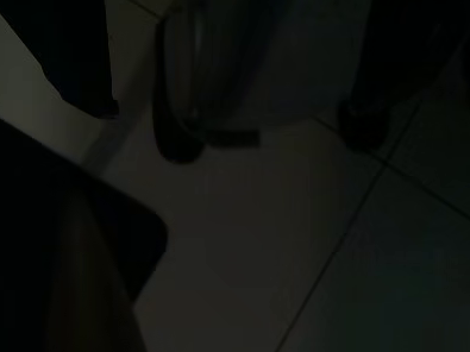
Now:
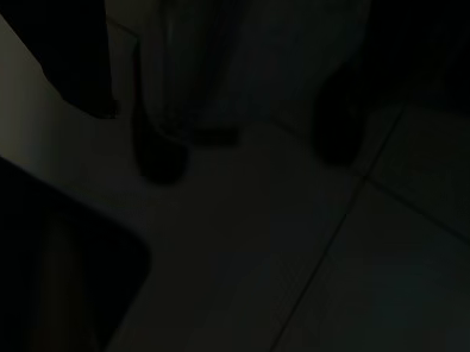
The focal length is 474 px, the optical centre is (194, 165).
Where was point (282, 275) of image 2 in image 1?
[300, 260]
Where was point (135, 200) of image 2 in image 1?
[153, 180]
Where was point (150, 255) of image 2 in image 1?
[167, 235]
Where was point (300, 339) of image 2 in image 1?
[317, 326]
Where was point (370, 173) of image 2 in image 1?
[390, 159]
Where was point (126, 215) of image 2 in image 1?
[144, 195]
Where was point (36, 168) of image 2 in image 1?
[56, 145]
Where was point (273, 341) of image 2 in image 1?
[289, 328]
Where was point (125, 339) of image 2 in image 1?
[140, 320]
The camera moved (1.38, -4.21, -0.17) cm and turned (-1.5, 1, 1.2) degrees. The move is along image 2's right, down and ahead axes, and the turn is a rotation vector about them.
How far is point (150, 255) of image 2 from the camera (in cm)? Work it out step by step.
Same point in image 1: (167, 235)
Lens distortion: small
Without the rotation = (167, 235) rotated by (1.5, -1, -1.2) degrees = (160, 223)
Parallax in y = 223 − 255 = -32 px
Pixels from centre = 223 − 165 = 58 px
Depth = (focal length × move down − pixels from centre × move ahead) ÷ parallax = (474 × (-4.21) − 58 × (-0.17)) ÷ (-32) = (-1995.54 − (-9.86)) ÷ (-32) = -1985.68 ÷ (-32) = 62.1 cm
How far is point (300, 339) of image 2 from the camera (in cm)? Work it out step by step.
Same point in image 1: (317, 326)
Lens distortion: small
Without the rotation = (317, 326) rotated by (1.5, -1, -1.2) degrees = (310, 309)
Parallax in y = 309 − 339 = -30 px
Pixels from centre = 309 − 165 = 144 px
Depth = (focal length × move down − pixels from centre × move ahead) ÷ parallax = (474 × (-4.21) − 144 × (-0.17)) ÷ (-30) = (-1995.54 − (-24.48)) ÷ (-30) = -1971.06 ÷ (-30) = 65.7 cm
